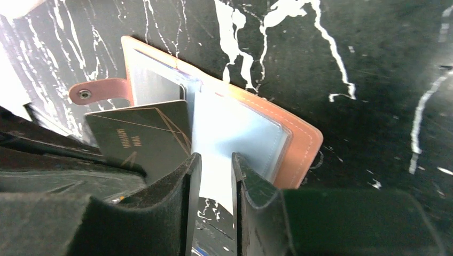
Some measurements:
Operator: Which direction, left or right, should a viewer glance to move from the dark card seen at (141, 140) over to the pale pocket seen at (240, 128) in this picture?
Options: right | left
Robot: right
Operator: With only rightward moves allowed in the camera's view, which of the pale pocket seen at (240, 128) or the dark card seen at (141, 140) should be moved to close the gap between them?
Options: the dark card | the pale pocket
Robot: the dark card
